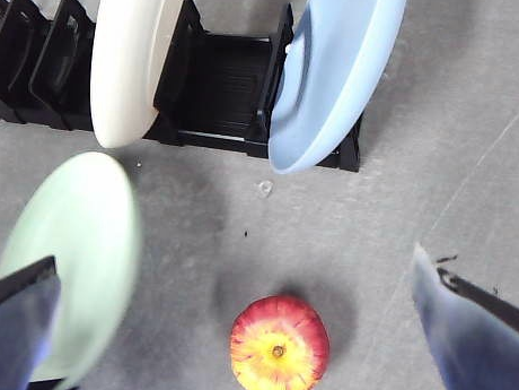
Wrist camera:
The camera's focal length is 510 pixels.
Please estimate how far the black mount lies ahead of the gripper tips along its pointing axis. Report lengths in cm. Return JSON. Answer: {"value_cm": 36.2}
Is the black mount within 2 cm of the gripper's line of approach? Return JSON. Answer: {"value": false}
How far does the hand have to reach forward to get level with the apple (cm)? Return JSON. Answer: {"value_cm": 16.5}
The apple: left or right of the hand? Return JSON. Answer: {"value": "right"}
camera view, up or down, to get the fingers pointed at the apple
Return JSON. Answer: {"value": "down"}
